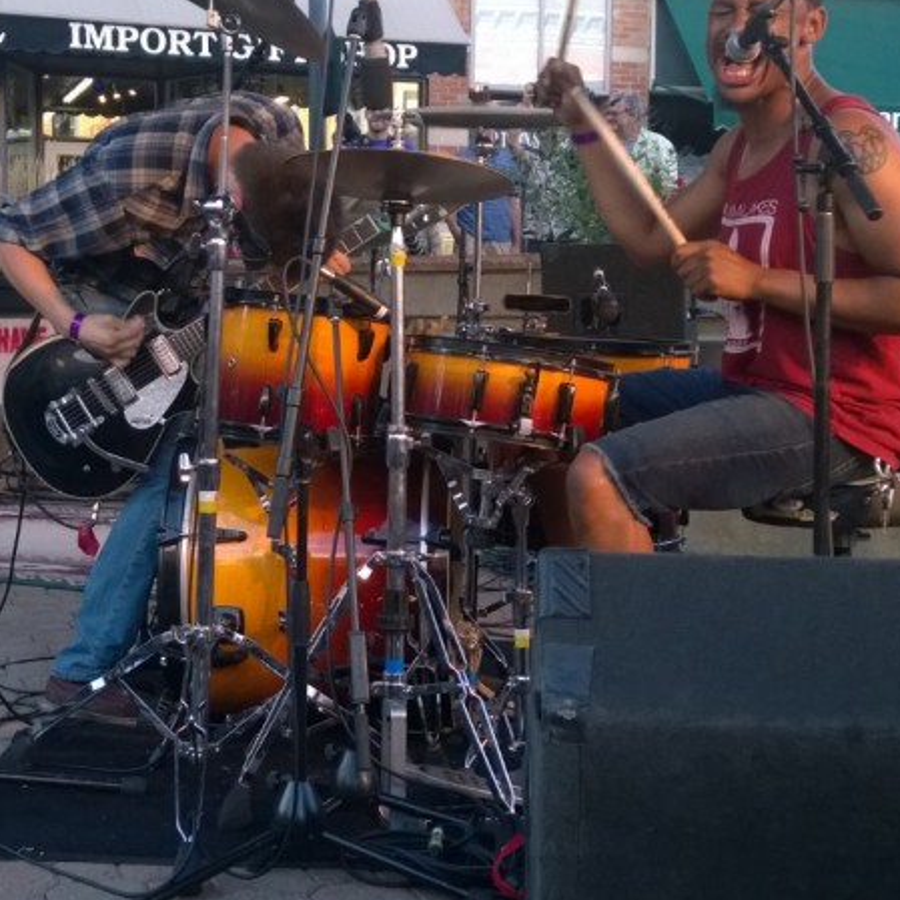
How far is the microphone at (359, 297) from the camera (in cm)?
416.8
